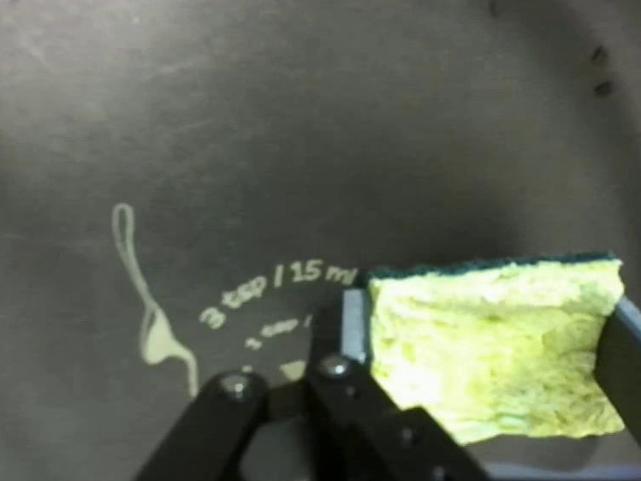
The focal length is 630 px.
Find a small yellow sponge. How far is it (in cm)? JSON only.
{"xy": [484, 329], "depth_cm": 15.6}
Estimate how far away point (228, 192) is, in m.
0.152
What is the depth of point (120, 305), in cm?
15.7
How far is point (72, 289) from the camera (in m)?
0.152
